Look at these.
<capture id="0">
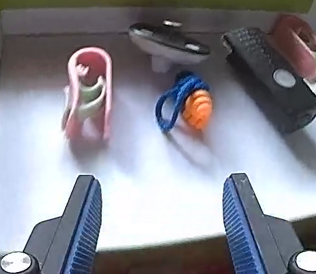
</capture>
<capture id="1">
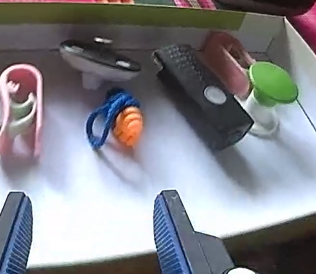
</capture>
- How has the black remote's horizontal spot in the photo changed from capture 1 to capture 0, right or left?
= right
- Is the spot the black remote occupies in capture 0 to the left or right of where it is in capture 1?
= right
